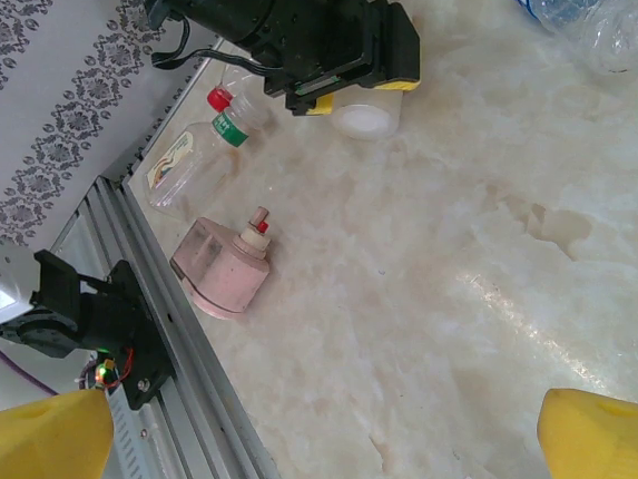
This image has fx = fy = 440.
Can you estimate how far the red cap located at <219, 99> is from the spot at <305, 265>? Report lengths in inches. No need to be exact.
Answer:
9 in.
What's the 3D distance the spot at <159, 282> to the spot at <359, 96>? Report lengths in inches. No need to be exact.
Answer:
14 in.
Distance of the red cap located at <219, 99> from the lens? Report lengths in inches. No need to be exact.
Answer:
20 in.
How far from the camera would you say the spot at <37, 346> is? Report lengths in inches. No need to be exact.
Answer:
17 in.
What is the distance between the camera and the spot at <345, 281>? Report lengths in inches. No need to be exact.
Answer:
14 in.
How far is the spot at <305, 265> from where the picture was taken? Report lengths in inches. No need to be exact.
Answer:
16 in.
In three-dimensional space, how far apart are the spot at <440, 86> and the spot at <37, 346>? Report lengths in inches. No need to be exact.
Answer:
18 in.
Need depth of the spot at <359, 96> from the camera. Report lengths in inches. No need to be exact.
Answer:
14 in.
